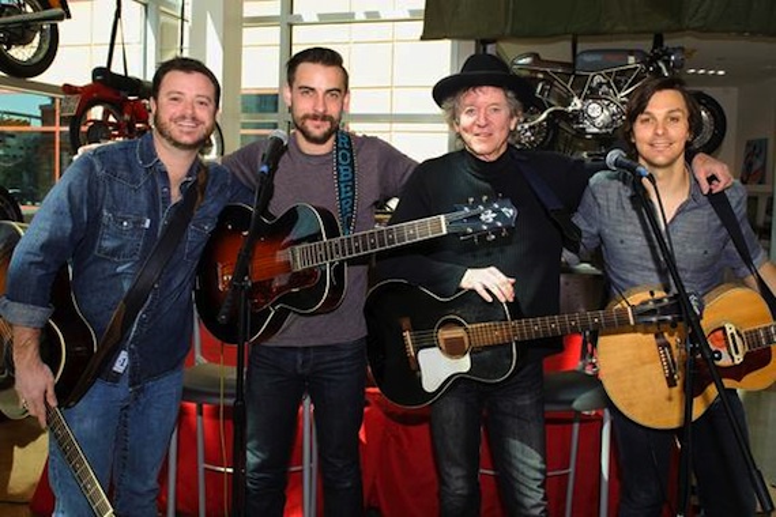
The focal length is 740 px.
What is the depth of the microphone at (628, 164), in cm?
175.7
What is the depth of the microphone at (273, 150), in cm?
198.4
